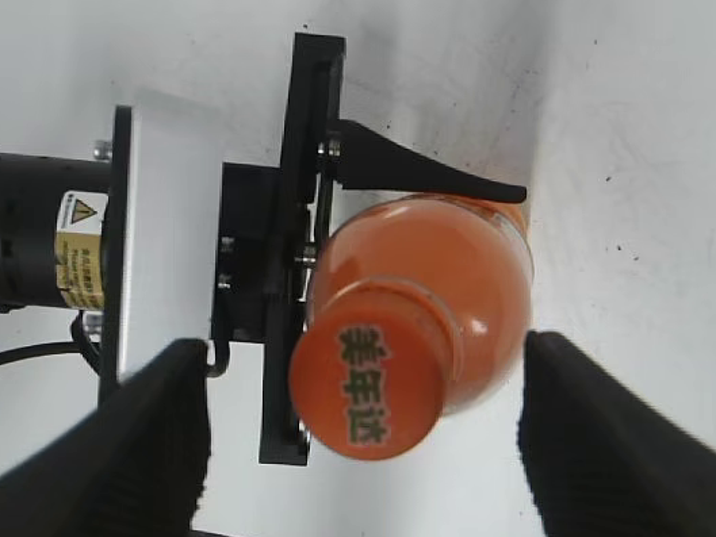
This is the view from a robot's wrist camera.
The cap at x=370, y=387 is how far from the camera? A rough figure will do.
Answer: 12cm
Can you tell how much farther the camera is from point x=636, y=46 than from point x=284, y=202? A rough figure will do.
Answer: 10cm
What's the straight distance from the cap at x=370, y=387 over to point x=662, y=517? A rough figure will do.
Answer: 6cm
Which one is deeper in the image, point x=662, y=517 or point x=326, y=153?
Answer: point x=326, y=153
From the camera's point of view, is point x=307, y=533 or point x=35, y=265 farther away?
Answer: point x=307, y=533
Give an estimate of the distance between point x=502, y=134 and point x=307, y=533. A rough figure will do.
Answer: 25cm
